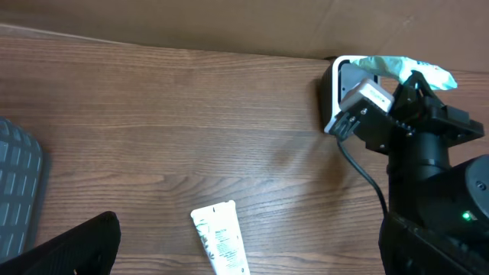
Prompt: Suppose you drive the end effector forward by 13 centimetres. Would you still come up short of the white tube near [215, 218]? Yes or no?
Response: Yes

Prompt: how much do we shift the wrist sideways to center the fingers on the white tube
[centimetres] A rough figure will do.
Response: 5 left

